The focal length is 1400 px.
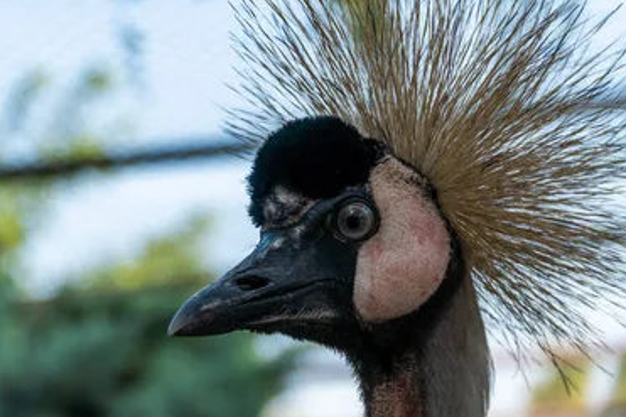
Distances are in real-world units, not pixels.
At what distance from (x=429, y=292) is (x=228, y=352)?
482 cm

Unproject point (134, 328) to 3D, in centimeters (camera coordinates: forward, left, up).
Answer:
(645, 83, -55)

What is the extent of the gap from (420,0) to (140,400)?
4.74 metres

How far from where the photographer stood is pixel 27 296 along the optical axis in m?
6.61

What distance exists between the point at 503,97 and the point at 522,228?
0.55 feet

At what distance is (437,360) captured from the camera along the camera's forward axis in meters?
1.69

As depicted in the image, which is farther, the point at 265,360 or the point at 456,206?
the point at 265,360

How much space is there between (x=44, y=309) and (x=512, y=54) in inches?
203

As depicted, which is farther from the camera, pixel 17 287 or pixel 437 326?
pixel 17 287

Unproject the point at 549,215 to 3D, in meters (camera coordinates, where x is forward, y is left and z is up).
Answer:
(1.75, -0.30, -0.01)

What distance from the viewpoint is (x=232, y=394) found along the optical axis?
20.8ft

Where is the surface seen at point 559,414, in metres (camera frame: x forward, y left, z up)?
(5.70, -1.01, -0.84)

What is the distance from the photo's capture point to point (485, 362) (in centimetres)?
171

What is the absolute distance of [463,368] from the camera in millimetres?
1687

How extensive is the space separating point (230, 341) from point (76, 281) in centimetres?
77

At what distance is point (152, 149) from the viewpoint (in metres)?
3.25

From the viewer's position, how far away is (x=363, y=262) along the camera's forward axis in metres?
1.66

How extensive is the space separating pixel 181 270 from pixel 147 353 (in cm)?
42

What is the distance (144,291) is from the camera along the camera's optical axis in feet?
20.3

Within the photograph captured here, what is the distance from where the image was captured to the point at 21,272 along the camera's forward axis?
6923mm

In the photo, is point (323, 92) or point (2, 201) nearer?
point (323, 92)
